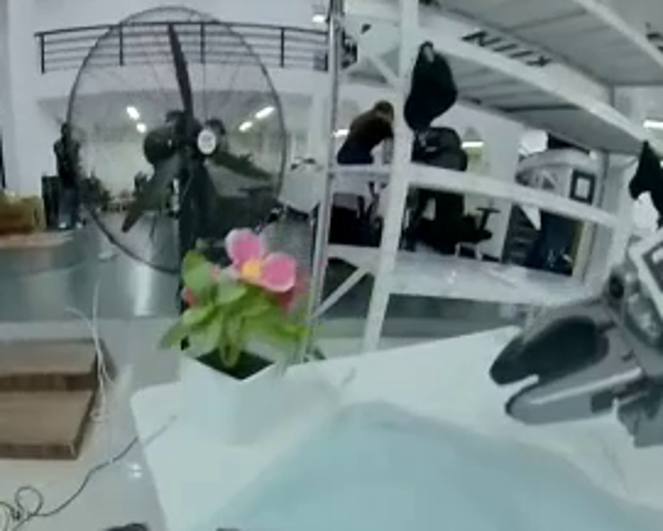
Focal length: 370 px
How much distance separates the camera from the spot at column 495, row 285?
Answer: 163.2 cm
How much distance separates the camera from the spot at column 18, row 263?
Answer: 241.1 cm
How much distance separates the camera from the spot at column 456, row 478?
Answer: 28.7 cm
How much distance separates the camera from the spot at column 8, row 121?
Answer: 426.8 cm
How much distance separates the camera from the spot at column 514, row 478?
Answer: 30.1 cm
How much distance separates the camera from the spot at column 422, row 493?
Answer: 24.7 cm
